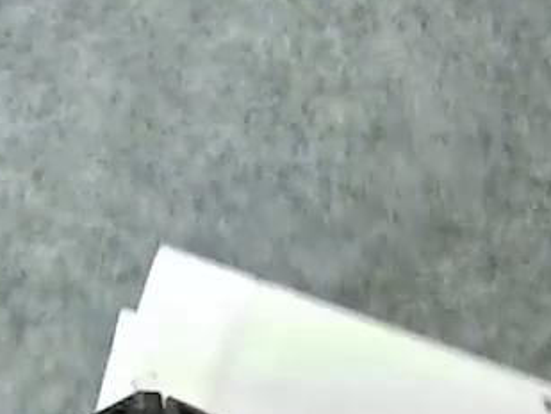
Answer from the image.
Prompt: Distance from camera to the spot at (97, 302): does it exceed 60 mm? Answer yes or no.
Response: yes

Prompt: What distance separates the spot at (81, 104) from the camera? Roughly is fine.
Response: roughly 133 mm

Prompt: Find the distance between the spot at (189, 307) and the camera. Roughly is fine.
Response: roughly 134 mm

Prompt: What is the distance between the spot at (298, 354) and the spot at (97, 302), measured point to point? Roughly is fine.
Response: roughly 35 mm

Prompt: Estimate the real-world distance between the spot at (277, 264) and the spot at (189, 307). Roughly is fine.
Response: roughly 16 mm

